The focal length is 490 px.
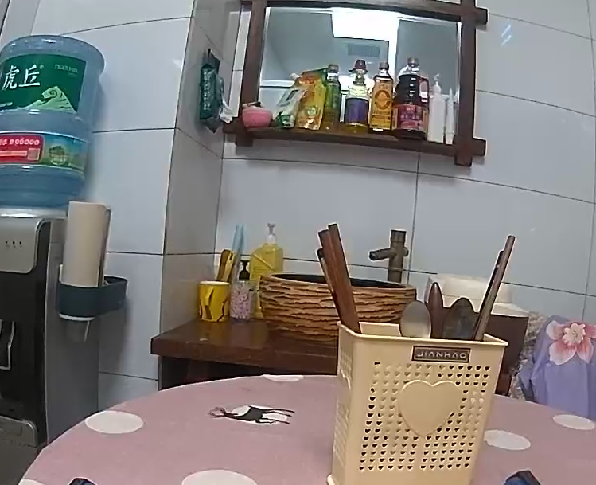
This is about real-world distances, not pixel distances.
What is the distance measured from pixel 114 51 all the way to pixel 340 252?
1.013 m

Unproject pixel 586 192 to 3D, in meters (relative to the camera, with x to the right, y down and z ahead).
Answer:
(0.914, -0.201, 1.374)

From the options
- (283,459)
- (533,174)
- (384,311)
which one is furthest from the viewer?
(533,174)

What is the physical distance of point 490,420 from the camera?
0.626 metres

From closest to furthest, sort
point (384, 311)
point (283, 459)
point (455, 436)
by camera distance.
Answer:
point (455, 436), point (283, 459), point (384, 311)

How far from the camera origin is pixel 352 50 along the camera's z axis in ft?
4.844

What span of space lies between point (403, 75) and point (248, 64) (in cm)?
47.8

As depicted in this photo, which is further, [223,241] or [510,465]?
[223,241]

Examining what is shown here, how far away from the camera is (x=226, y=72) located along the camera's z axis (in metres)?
1.449

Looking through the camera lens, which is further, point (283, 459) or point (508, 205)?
point (508, 205)

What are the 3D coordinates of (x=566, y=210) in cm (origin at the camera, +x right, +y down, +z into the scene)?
(83.9, -13.4, 138.2)

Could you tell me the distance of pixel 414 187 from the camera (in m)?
1.438

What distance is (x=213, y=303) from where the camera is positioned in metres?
1.302

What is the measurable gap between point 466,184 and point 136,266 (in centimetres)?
96.8

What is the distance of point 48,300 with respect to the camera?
878 mm

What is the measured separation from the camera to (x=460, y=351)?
38.1 centimetres

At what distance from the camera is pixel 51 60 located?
90.0 cm

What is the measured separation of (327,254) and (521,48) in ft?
4.569

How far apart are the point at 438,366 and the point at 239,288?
3.264ft

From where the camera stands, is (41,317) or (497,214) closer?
(41,317)

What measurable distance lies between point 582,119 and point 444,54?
496 millimetres

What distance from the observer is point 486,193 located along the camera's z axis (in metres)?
1.413

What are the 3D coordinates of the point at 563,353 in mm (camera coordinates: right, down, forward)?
(575, 218, 923)
